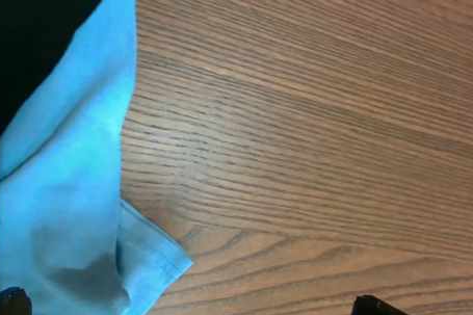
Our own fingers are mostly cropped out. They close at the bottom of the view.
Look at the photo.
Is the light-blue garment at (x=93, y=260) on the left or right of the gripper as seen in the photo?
left
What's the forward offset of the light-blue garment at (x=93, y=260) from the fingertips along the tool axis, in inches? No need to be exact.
3 in
